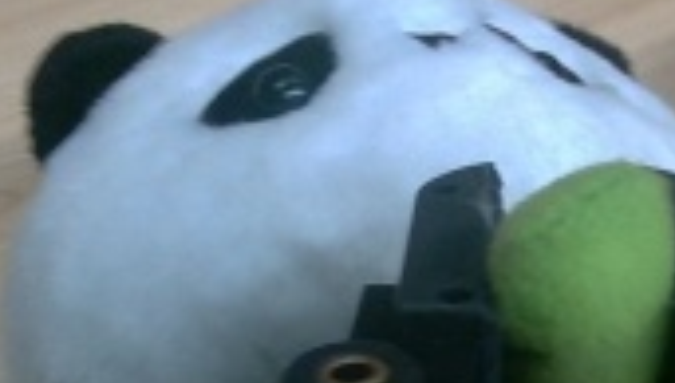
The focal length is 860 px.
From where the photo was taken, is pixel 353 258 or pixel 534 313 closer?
pixel 534 313

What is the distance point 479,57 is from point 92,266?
6.0 centimetres

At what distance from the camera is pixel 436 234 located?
0.293 ft

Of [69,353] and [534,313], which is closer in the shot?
[534,313]

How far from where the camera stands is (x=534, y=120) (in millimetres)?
115

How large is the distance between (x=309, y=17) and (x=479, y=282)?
81 millimetres

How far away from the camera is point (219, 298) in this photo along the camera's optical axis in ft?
0.351

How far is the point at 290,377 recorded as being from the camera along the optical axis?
72 millimetres

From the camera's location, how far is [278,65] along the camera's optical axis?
140 mm

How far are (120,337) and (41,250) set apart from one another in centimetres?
2.4

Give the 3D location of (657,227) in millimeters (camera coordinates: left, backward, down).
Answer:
(-32, -83, 4)

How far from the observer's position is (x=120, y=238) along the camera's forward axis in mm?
120

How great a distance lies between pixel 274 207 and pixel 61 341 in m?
0.035

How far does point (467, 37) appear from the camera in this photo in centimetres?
13.3

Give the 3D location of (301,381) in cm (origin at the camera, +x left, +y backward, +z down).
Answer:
(0.3, -7.1, 1.5)

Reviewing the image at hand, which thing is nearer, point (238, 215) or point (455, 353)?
point (455, 353)

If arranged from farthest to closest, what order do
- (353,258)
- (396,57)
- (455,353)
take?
(396,57) > (353,258) > (455,353)

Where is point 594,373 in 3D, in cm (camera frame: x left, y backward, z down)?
(-2.4, -7.8, 1.7)

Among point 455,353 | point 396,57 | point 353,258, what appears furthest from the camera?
point 396,57

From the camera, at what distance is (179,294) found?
0.110 metres

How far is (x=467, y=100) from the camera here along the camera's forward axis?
114 millimetres

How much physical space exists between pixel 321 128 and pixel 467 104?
0.065 ft
